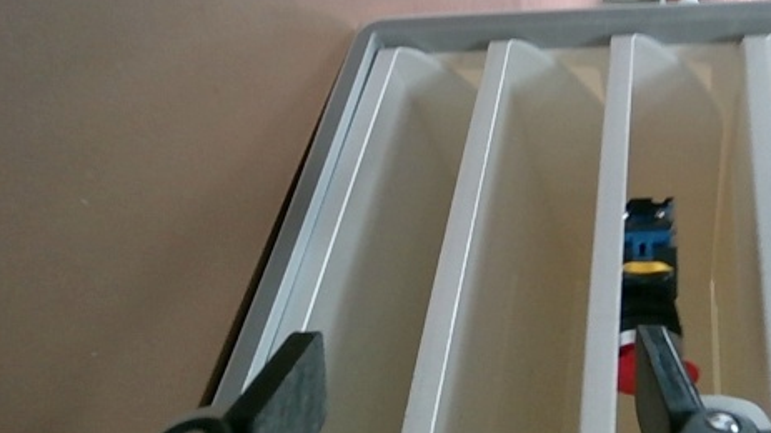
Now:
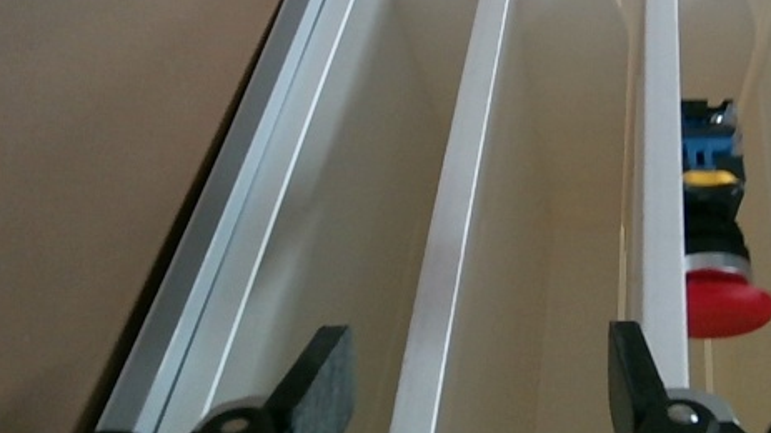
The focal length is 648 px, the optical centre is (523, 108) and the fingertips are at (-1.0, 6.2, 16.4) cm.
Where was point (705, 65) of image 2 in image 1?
[674, 153]
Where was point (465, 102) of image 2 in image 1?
[461, 193]
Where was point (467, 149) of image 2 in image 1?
[462, 227]
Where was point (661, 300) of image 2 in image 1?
[597, 371]
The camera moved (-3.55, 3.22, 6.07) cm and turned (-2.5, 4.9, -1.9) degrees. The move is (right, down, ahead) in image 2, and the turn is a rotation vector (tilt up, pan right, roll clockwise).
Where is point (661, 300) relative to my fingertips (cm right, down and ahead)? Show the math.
Same point in image 1: (597, 371)
Lens distortion: small
With the camera's turn undone = (597, 371) rotated by (2.5, -4.9, 1.9) degrees = (532, 339)
Parallax in x = 532 − 661 = -129 px
Pixels from centre = 532 − 523 = 9 px
Depth = (focal length × move right − pixels from centre × move ahead) / parallax = (648 × (-3.55) − 9 × 6.07) / (-129) = (-2300.4 − 54.63) / (-129) = -2355.03 / (-129) = 18.3 cm
Right of the camera = (x − centre x) × depth / focal length = (661 − 523) × 18.3 / 648 = 3.9 cm
Down from the camera = (y − centre y) × depth / focal length = (300 − 108) × 18.3 / 648 = 5.4 cm
From the fingertips = (right, down, depth) − fingertips = (3.9, 5.4, 18.3) − (-1.0, 6.2, 16.4) = (4.9, -0.8, 1.9) cm
Between the fingers? no
